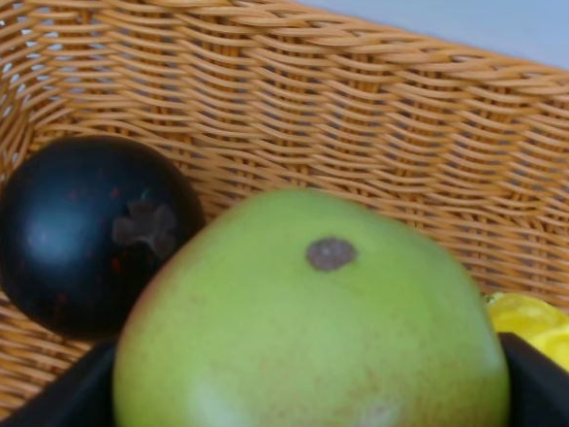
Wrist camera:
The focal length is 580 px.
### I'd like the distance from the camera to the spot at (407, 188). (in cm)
Its depth is about 23.2 centimeters.

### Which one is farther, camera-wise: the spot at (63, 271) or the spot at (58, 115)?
Probably the spot at (58, 115).

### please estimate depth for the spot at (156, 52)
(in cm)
Close to 20.5 centimeters.

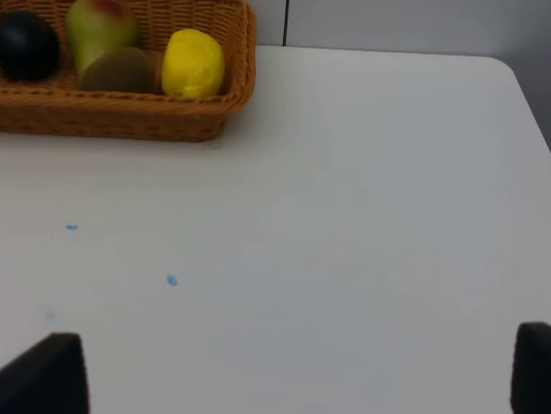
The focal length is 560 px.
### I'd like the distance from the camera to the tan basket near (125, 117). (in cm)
Its depth is about 50.5 centimeters.

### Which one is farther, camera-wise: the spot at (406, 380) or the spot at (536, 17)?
Probably the spot at (536, 17).

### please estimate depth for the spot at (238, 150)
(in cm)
Close to 54.8 centimeters.

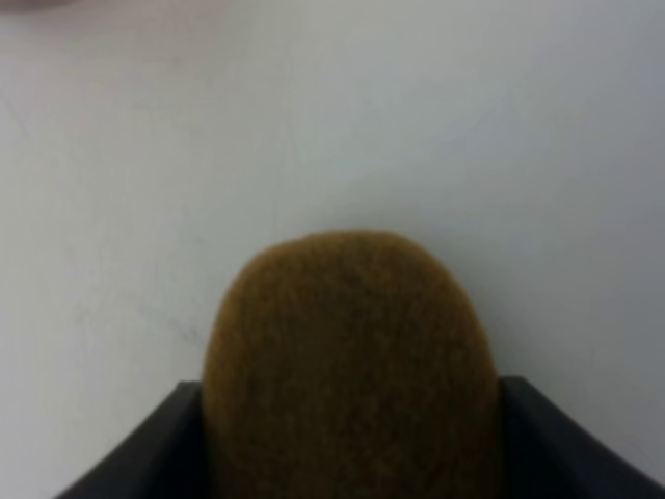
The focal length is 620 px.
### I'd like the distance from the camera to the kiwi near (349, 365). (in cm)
Its depth is about 10.7 centimeters.

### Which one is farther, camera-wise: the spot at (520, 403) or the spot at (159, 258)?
Probably the spot at (159, 258).

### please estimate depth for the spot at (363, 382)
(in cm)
Close to 10.6 centimeters.

